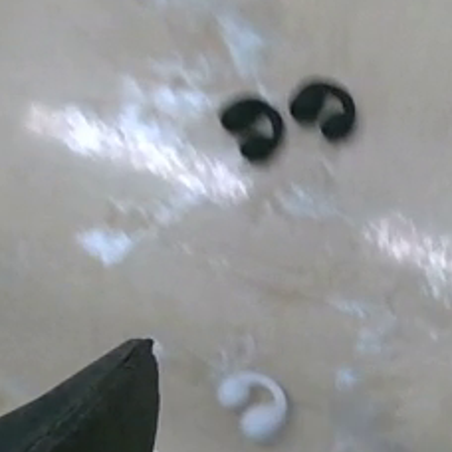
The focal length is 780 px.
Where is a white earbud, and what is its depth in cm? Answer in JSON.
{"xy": [262, 419], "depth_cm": 28.9}
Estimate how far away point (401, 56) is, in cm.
31.6
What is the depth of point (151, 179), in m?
0.320
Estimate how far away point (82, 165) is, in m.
0.324
